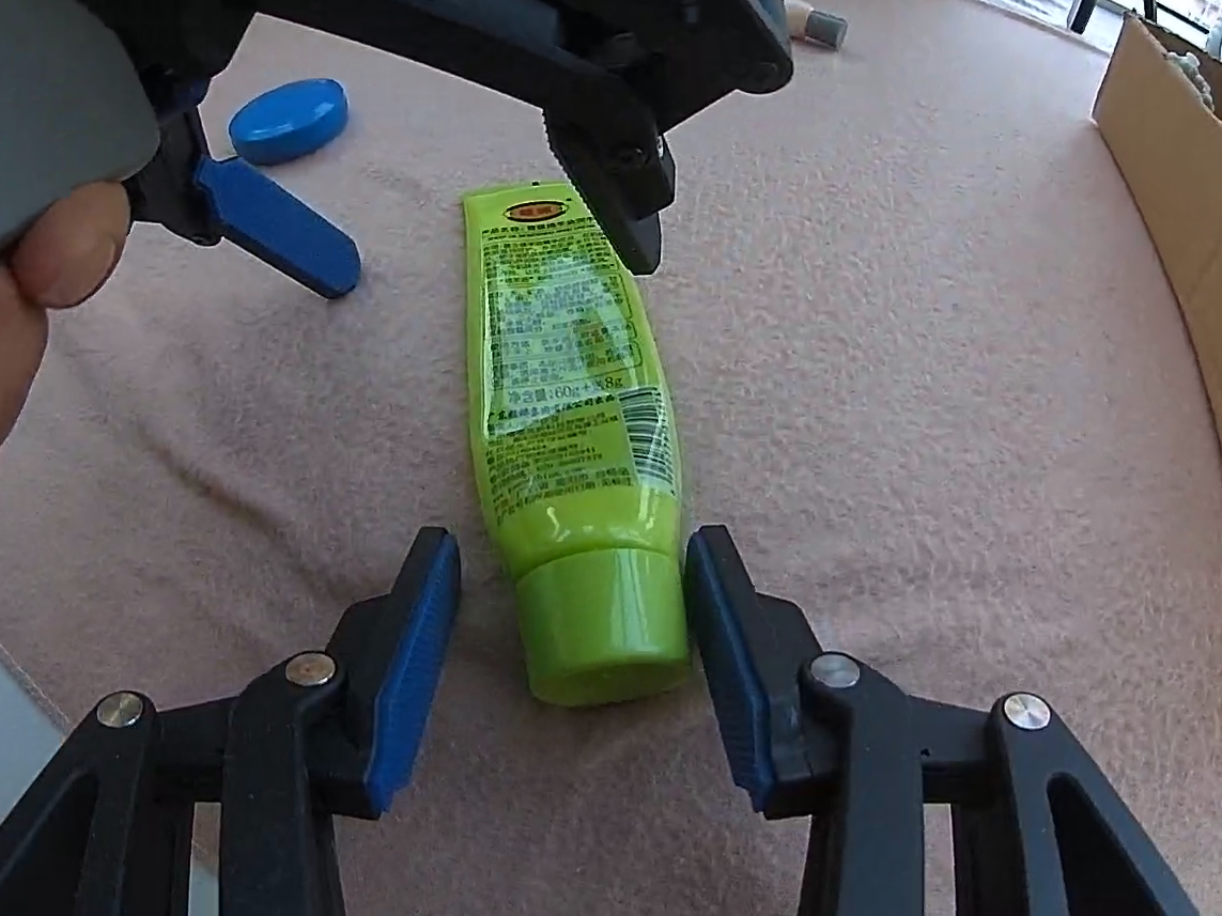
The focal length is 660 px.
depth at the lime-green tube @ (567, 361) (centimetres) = 13.9
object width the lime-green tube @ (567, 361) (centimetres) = 4.1
